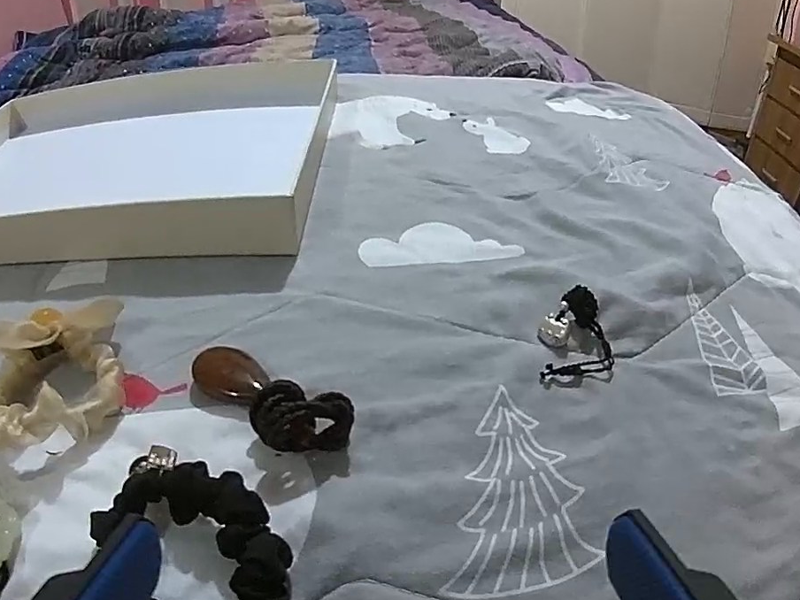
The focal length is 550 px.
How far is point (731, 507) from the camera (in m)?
0.166
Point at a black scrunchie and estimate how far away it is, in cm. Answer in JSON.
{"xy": [194, 495], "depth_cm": 15.4}
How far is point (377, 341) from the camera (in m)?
0.225
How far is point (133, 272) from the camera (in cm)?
25.9
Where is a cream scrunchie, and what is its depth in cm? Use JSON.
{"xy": [7, 423], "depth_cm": 16.2}
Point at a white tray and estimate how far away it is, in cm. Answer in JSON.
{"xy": [184, 164], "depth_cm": 34.1}
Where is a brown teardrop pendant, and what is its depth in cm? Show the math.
Pixel: (224, 371)
Edges: (207, 396), (247, 354)
Apparent size = √((247 - 207)² + (396 - 354)²) = 58 px
Real size ≈ 2.3 cm
Distance from the camera = focal length × real size / apparent size = 550 × 2.3 / 58 = 21.8 cm
